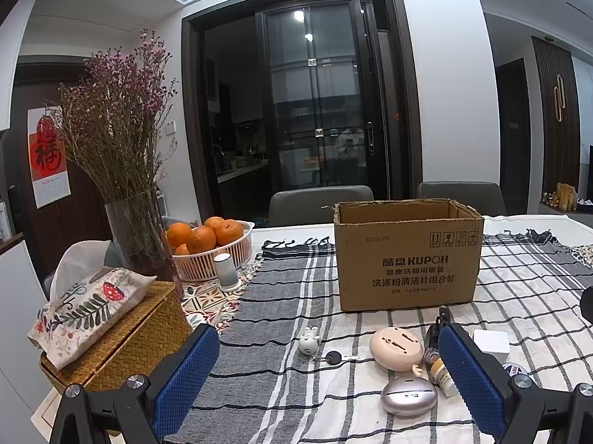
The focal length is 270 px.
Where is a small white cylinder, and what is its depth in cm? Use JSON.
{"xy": [224, 270], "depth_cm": 51.8}
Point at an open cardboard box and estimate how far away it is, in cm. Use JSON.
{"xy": [407, 255], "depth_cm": 37.7}
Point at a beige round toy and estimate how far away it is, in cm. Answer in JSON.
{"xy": [396, 343], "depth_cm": 30.5}
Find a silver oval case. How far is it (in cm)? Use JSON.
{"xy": [409, 395], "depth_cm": 24.1}
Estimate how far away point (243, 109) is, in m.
3.20
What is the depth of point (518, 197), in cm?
271.7
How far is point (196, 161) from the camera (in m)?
1.64
